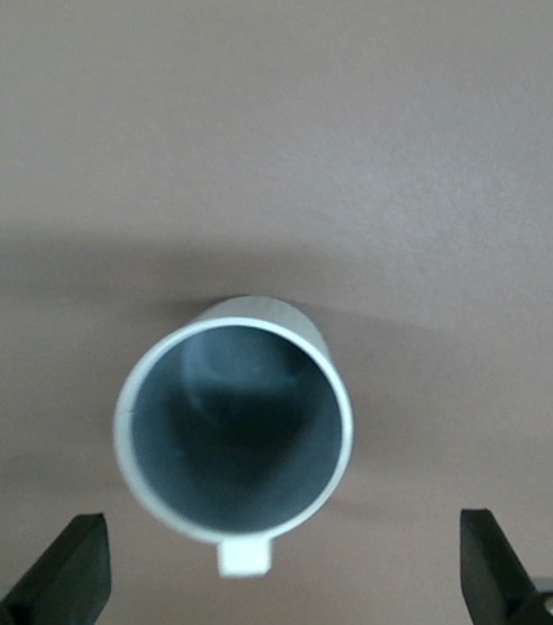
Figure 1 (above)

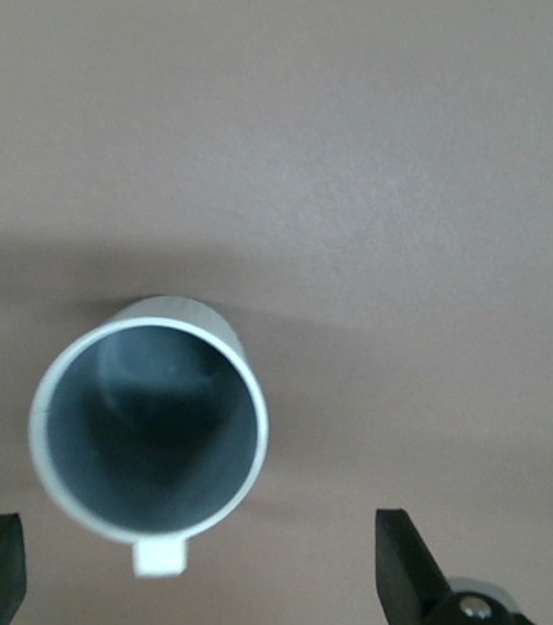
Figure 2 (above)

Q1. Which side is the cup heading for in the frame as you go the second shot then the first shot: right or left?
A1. right

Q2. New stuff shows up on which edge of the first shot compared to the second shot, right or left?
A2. left

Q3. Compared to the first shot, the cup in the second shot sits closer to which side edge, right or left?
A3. left

